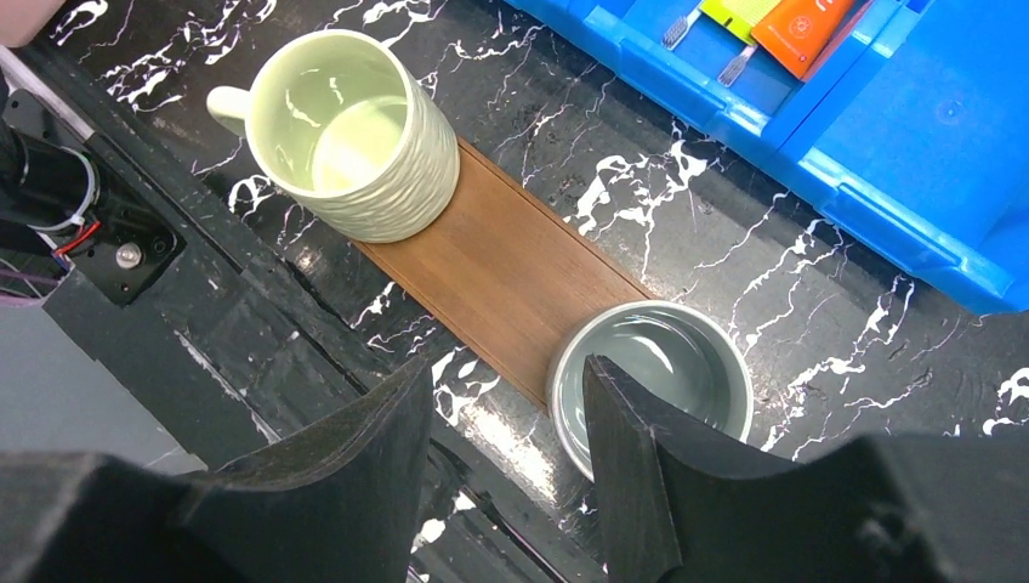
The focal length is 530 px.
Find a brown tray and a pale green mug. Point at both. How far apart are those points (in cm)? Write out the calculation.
Brown tray: at (501, 270), depth ~ 34.0 cm
Pale green mug: at (345, 128), depth ~ 35.0 cm
Gap across the image ~ 14.2 cm
Depth gap = 35.0 - 34.0 = 1.0 cm
Distance = sqrt(gap across the image**2 + depth gap**2) = sqrt(14.2**2 + 1.0**2) = 14.2 cm
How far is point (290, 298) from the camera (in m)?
0.38
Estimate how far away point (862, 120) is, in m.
0.35
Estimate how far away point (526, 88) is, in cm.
37.9
